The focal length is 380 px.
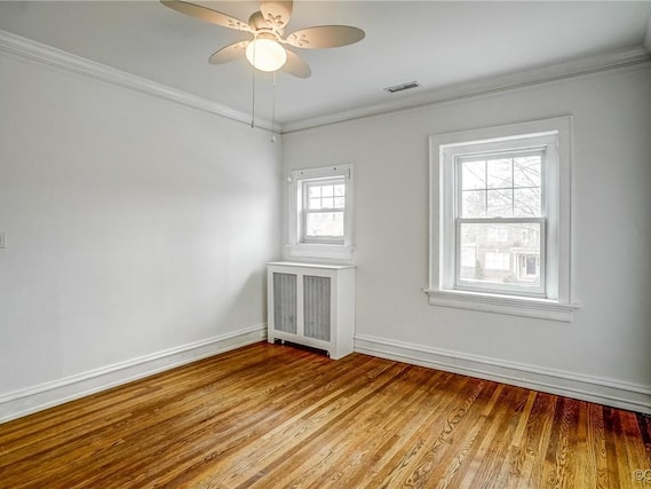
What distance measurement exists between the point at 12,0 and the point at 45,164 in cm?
105

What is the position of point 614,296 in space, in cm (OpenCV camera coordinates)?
(217, 39, 278)

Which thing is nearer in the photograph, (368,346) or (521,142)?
(521,142)

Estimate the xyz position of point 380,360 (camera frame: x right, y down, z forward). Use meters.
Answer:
(0.58, 1.20, 3.95)

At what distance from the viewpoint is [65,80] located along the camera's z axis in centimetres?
299

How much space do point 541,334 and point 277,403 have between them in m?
2.22

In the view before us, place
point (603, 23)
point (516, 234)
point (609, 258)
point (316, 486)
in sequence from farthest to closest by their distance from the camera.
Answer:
point (516, 234)
point (609, 258)
point (603, 23)
point (316, 486)

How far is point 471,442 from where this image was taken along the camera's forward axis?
2.36 m

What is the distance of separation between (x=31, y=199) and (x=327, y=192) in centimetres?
282

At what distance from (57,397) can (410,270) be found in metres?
3.14

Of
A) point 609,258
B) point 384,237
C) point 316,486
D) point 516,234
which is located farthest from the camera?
point 384,237

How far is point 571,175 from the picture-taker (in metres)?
2.92

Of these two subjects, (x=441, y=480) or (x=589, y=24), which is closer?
(x=441, y=480)

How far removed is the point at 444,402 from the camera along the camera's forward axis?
2926 millimetres

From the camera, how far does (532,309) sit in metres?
3.12

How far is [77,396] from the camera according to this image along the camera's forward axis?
3.06m

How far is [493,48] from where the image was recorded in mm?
2701

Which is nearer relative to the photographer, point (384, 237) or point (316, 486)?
point (316, 486)

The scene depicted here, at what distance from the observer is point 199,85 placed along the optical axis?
11.6ft

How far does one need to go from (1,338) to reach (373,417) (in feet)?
8.63

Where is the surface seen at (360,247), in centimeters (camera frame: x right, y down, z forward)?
(40, 4, 419)

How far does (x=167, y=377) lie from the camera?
11.5 feet

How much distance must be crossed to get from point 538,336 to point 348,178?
242cm
